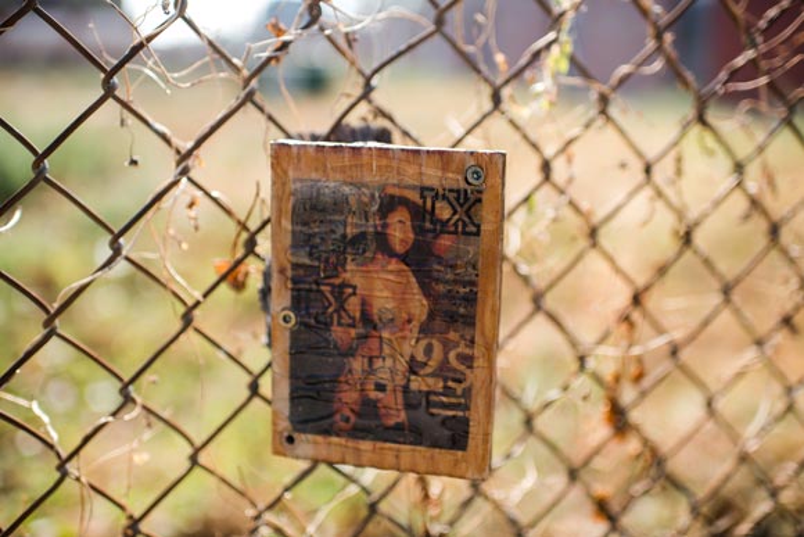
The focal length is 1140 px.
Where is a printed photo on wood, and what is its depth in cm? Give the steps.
Pixel: (386, 305)
Endpoints: (380, 147), (391, 466)
Apparent size = sqrt((391 - 380)**2 + (466 - 147)**2) = 319 px
Physical size ~ 15.5 cm
Distance = focal length * physical size / apparent size = 1140 * 15.5 / 319 = 55.4 cm
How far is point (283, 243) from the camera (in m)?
0.56
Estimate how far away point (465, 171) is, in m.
0.54
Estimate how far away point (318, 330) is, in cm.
56.3
